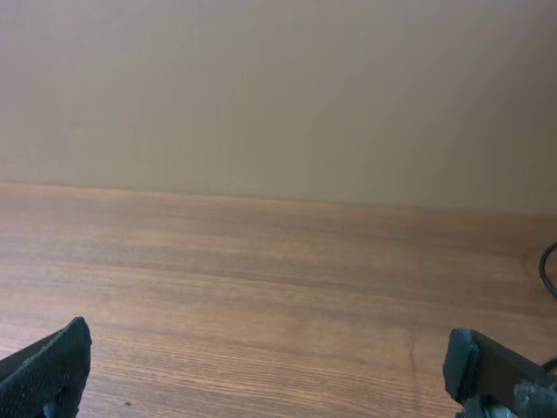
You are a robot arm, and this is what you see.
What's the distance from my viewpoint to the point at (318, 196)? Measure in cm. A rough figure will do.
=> It's about 64 centimetres away.
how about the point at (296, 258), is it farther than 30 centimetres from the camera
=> Yes
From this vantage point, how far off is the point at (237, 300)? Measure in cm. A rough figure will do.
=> It's about 40 centimetres away.
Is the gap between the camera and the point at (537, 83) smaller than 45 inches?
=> Yes
